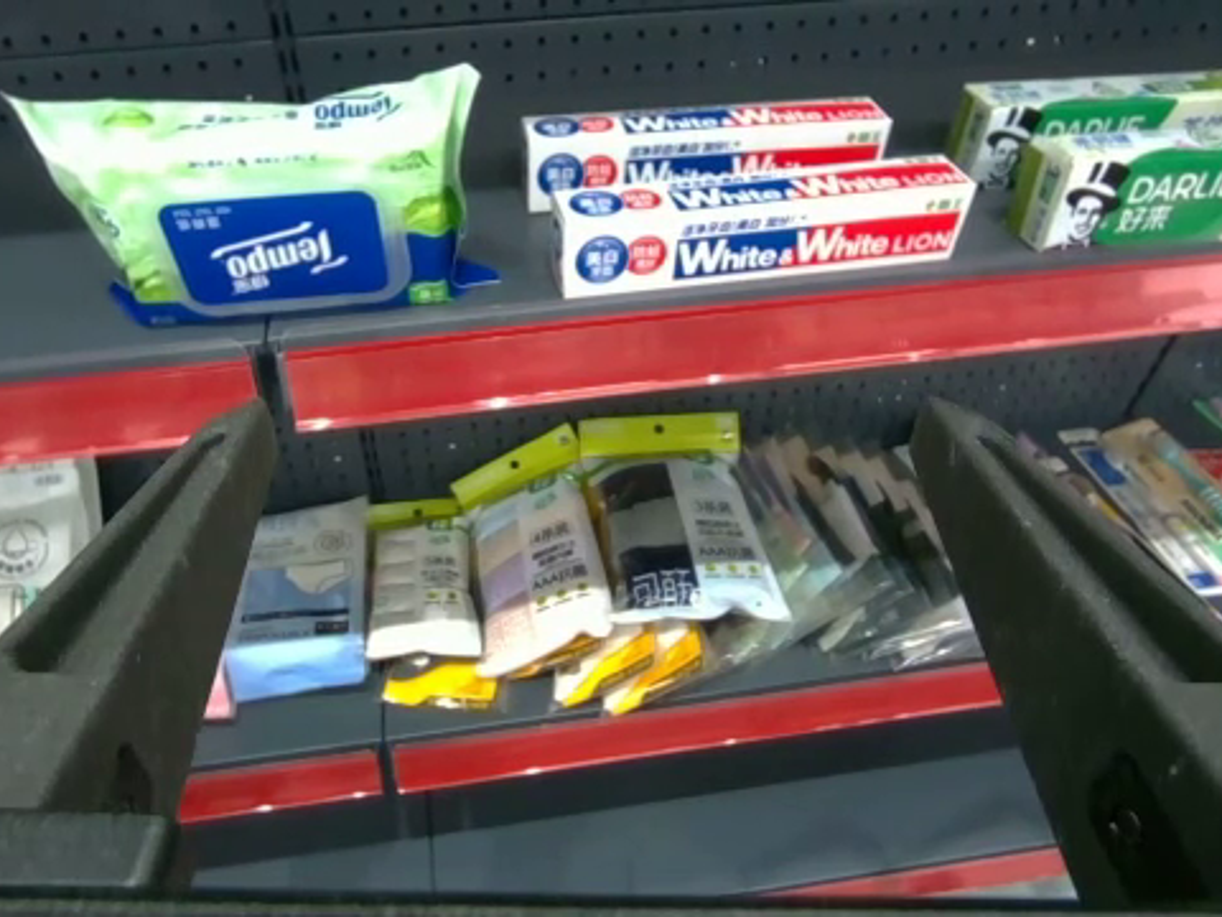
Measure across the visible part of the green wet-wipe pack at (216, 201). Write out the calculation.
Physical span ~ 16.7 cm
Edge pixels: (80, 211), (459, 184)
Apparent span = sqrt((459 - 80)**2 + (211 - 184)**2) = 380 px
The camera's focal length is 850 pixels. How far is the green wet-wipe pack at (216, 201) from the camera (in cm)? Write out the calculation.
Distance = focal length * physical span / apparent span = 850 * 16.7 / 380 = 37.4 cm
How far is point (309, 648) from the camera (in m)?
0.719
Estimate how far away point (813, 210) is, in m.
0.406
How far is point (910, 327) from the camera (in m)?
0.432
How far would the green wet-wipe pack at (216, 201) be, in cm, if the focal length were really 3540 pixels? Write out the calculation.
Distance = focal length * physical span / apparent span = 3540 * 16.7 / 380 = 155.6 cm
